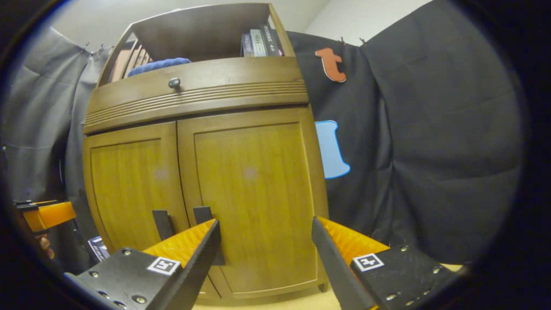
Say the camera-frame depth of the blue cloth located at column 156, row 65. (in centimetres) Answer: 33.4 centimetres
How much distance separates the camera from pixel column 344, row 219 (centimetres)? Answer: 80.3 centimetres
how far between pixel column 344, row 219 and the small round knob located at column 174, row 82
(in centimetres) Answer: 94.8 centimetres
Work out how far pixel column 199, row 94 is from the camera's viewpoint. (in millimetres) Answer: 324 millimetres
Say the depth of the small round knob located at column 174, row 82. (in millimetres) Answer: 295 millimetres
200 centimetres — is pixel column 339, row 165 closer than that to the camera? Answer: yes
